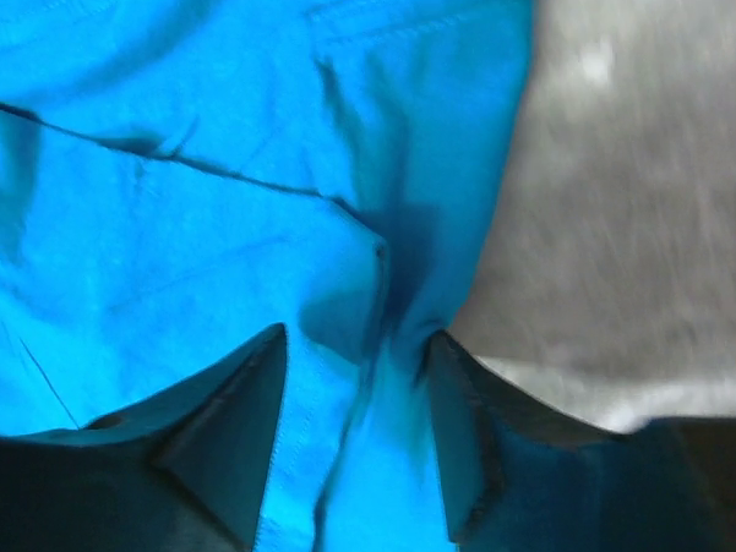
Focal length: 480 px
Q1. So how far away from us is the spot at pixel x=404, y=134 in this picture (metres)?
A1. About 0.126 metres.

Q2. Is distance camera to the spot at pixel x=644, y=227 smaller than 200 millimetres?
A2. Yes.

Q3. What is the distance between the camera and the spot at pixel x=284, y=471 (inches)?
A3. About 7.2 inches.

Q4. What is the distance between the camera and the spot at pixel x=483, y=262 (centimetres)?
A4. About 13.8 centimetres.

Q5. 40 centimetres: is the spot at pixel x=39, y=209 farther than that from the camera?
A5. No.

